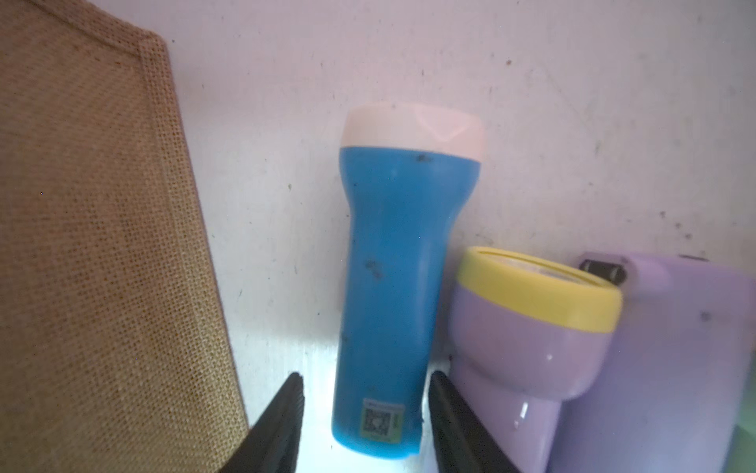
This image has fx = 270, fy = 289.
Input: Looking at the image, how far left or right of the fingertips is the blue flashlight near (393, 267)?
Output: Right 0.3 inches.
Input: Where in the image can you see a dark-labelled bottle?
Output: Can't see any dark-labelled bottle.
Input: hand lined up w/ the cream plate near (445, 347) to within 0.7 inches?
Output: Not visible.
